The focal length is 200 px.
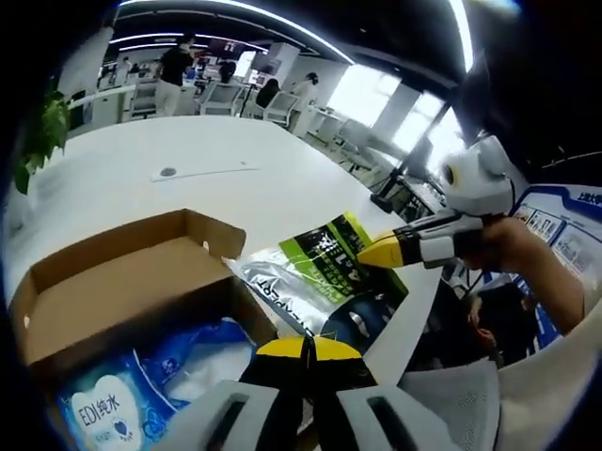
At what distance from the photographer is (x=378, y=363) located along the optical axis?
0.828 ft

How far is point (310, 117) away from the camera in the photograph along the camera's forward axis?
134.61 inches

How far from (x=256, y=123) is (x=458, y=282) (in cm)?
147.7

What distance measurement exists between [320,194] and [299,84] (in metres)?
3.157

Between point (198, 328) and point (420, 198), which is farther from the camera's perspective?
point (420, 198)

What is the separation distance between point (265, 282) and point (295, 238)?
6.0 centimetres

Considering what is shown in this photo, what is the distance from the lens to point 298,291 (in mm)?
150

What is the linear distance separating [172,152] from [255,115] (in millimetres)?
2659

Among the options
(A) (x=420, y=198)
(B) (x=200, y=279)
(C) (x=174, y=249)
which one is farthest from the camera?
(A) (x=420, y=198)

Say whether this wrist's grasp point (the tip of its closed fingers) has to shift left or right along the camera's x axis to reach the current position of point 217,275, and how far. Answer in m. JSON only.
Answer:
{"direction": "left", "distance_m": 0.076}

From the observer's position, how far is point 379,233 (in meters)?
0.537

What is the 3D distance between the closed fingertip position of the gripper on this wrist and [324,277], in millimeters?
54

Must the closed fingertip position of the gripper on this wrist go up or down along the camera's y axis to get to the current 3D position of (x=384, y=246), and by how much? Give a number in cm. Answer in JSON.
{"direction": "up", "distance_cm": 4.9}

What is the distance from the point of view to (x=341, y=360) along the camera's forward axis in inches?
2.98

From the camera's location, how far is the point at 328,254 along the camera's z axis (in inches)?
7.50

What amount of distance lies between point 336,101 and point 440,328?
516.0 centimetres

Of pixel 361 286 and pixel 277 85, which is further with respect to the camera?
pixel 277 85

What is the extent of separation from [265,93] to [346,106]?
101.49 inches

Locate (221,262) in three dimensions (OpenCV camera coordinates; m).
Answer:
(-0.088, 0.017, 0.182)

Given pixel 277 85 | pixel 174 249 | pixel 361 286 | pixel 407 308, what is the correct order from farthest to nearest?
1. pixel 277 85
2. pixel 407 308
3. pixel 174 249
4. pixel 361 286

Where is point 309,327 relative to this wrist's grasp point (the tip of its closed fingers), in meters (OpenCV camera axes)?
(0.002, 0.008, 0.008)

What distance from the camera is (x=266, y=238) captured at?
1.115 ft

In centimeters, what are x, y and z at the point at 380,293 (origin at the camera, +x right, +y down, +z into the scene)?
(7.0, 4.8, 18.5)

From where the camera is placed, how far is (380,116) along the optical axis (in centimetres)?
361.9

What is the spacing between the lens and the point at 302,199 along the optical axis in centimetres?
48.4

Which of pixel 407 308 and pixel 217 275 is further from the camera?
pixel 407 308

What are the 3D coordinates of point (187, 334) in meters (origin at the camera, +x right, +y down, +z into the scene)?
(-0.108, 0.079, 0.137)
